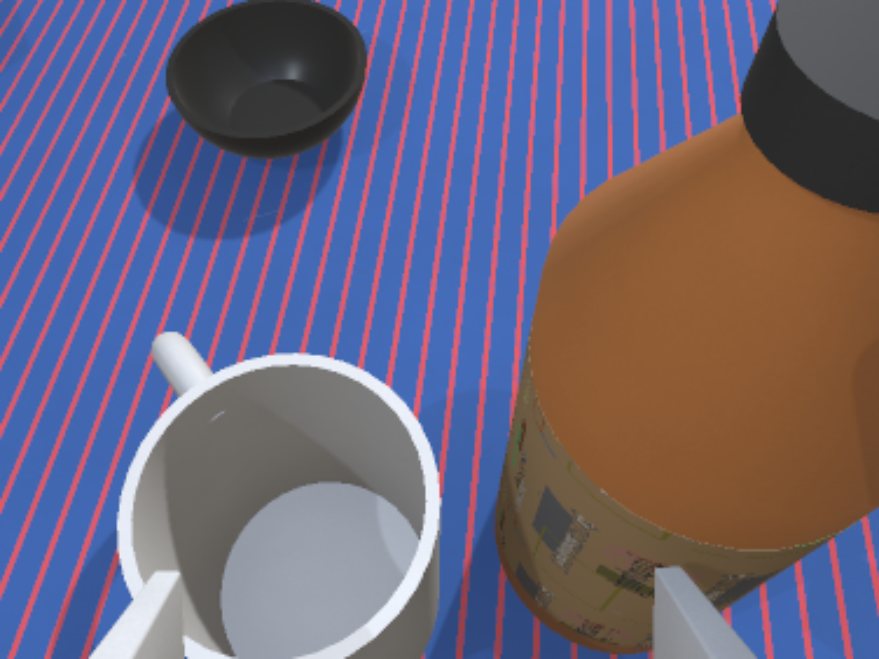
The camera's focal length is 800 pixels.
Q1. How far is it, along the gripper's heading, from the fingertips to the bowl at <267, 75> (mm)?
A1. 238 millimetres

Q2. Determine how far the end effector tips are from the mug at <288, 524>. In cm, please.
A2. 12.2 centimetres

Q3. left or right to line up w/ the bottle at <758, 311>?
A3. right

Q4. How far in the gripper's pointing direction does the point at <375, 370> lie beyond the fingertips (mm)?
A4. 149 millimetres

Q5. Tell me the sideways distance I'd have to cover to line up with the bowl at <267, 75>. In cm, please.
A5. left: 6.5 centimetres

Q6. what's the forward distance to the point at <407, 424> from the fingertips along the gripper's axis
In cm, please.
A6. 4.4 centimetres

